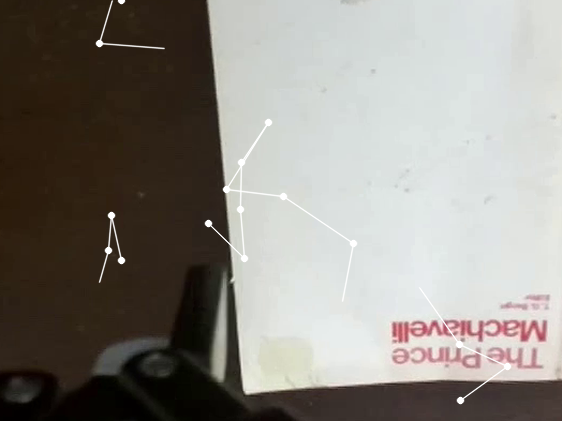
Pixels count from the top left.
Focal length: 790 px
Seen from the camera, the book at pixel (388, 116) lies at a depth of 11 in.
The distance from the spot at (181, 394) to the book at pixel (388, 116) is 7 in.
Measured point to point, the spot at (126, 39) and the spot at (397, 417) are 7 in apart.
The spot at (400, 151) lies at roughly 11 in from the camera.
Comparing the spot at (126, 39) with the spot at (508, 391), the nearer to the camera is the spot at (126, 39).
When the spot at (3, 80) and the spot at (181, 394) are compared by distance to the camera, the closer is the spot at (181, 394).
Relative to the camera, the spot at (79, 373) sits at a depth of 13 in.
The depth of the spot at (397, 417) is 13 in.
